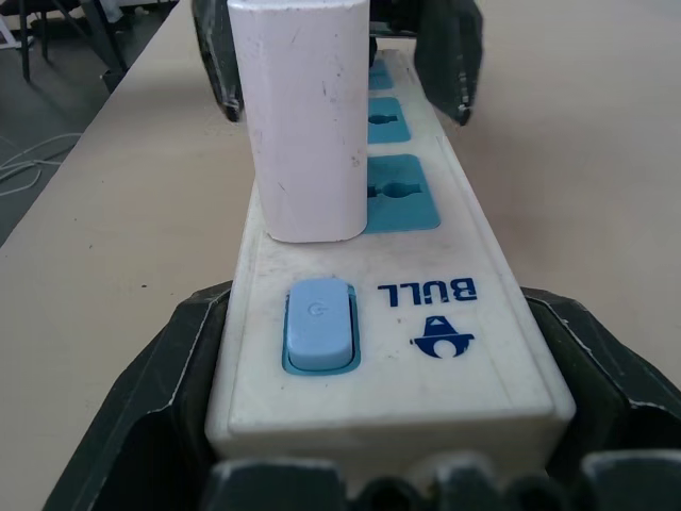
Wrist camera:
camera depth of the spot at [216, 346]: 0.073 m
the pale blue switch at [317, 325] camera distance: 0.071 m
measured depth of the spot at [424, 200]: 0.098 m
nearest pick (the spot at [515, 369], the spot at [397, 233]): the spot at [515, 369]
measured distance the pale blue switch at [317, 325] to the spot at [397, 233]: 0.029 m
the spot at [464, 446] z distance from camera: 0.065 m
